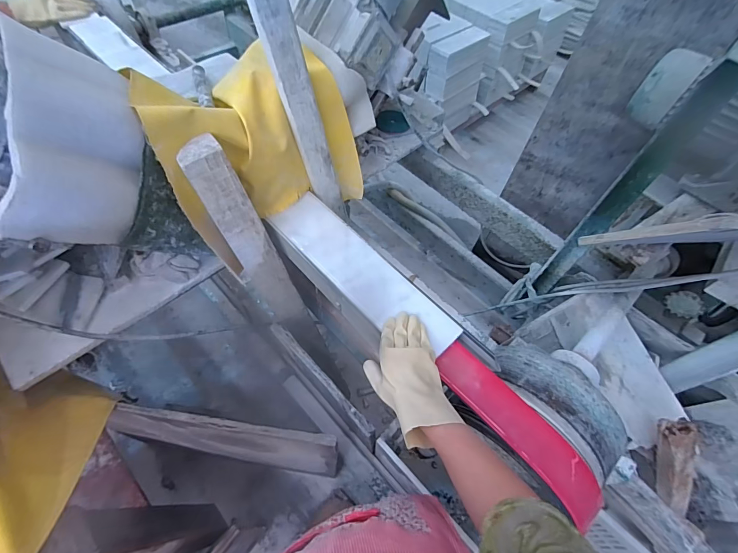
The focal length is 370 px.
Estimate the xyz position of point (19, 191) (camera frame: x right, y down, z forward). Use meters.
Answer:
(-0.376, -0.091, 0.398)

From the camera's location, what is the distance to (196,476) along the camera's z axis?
1157mm

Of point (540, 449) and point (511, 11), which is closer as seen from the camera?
point (540, 449)

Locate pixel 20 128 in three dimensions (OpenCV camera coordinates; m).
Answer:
(-0.369, -0.157, 0.391)

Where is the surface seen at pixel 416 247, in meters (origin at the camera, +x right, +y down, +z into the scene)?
(0.216, -0.135, 1.690)

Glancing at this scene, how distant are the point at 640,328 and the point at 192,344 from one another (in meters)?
1.395

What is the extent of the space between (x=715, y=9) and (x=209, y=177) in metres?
1.043

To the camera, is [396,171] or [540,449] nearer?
[540,449]

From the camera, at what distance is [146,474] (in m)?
1.157

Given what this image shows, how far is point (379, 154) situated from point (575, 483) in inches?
29.88

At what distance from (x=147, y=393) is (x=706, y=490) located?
1.796 m

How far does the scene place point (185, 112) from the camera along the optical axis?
53.7 cm

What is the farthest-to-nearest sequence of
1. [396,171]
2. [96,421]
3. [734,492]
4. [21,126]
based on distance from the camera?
[396,171] → [734,492] → [96,421] → [21,126]

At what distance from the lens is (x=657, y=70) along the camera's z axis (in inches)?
31.00

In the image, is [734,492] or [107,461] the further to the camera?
[734,492]

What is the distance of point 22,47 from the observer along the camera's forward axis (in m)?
0.430

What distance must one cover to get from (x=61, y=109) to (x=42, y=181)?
89mm

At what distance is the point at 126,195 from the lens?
1.661ft

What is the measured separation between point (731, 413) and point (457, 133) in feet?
5.393

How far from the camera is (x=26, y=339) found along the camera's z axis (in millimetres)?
619

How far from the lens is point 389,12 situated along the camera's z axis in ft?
2.258

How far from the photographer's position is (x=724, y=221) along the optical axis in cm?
45.4

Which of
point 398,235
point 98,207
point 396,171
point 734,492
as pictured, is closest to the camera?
point 98,207
